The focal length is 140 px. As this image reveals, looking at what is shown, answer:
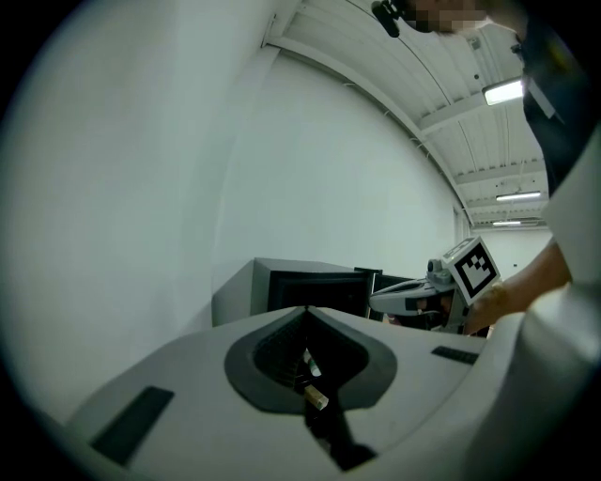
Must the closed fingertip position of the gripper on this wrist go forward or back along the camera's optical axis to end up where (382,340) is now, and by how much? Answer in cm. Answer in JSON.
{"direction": "back", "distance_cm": 5.8}

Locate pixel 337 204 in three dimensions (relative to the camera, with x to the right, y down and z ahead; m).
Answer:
(0.214, -0.220, 0.859)

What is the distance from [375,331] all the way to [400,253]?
1414 mm

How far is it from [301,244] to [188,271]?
54.3 cm

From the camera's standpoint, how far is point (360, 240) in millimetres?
936

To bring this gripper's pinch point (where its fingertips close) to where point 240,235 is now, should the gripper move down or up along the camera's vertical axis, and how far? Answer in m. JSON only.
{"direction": "up", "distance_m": 0.072}

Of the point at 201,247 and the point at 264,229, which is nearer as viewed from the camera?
the point at 201,247

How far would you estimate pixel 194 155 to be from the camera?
0.467 metres

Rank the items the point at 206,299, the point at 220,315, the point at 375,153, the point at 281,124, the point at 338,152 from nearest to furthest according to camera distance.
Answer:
the point at 206,299
the point at 220,315
the point at 281,124
the point at 338,152
the point at 375,153

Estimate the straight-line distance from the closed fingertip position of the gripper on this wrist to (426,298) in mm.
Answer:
169

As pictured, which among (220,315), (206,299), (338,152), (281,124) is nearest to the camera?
(206,299)

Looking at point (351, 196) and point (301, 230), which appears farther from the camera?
point (351, 196)

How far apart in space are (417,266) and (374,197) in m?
1.030

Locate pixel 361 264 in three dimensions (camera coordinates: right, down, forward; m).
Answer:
(0.402, 0.175, 0.941)

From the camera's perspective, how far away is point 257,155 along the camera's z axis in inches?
25.66

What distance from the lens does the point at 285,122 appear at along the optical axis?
0.718 meters

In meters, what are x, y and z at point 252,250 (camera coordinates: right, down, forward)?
(-0.241, 0.052, 0.645)

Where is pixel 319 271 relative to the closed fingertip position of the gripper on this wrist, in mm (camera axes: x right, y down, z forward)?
(39, 41, 292)

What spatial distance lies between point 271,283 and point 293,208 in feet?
1.602

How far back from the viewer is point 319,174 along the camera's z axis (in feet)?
2.651

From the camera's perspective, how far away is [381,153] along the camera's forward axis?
3.617 feet

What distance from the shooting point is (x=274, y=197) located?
692 mm

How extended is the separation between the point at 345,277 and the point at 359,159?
954mm

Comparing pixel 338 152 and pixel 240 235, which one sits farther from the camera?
pixel 338 152

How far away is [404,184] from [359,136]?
710 mm

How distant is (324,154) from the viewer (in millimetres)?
828

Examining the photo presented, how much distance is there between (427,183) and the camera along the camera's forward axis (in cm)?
160.1
